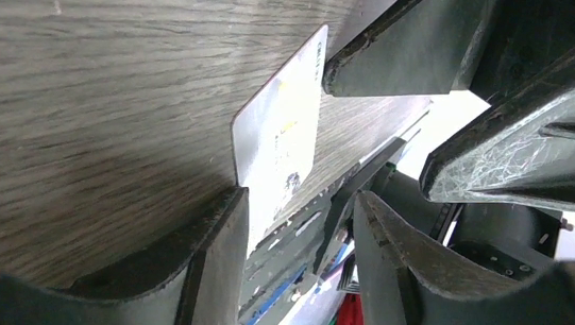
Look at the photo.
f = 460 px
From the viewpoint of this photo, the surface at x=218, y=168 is 13.1 cm away.
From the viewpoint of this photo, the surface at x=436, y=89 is 19.4 cm away.
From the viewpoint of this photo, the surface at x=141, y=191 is 10.3 cm away.
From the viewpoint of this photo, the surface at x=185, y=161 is 11.3 cm away.
